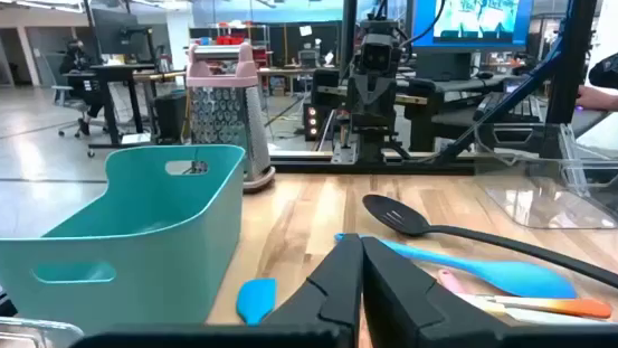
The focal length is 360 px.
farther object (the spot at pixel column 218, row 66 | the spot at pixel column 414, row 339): the spot at pixel column 218, row 66
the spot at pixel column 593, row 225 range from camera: 18.0 inches
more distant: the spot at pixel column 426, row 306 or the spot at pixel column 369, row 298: the spot at pixel column 369, row 298
